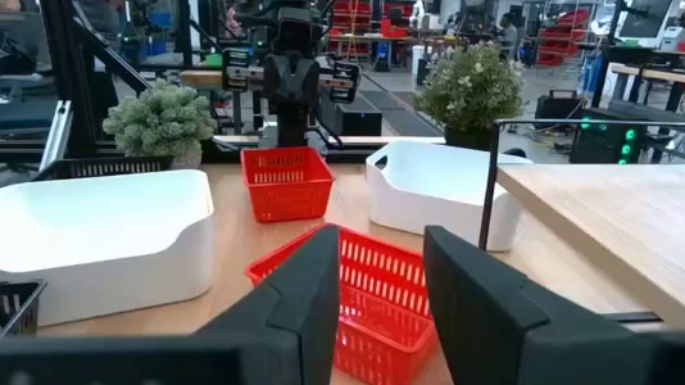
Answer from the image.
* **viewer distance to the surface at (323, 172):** 58 cm
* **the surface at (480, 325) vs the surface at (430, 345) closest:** the surface at (480, 325)
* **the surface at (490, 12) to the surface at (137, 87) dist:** 366 cm
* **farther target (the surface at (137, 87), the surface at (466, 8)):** the surface at (466, 8)
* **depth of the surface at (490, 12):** 362 cm
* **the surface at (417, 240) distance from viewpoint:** 50 cm
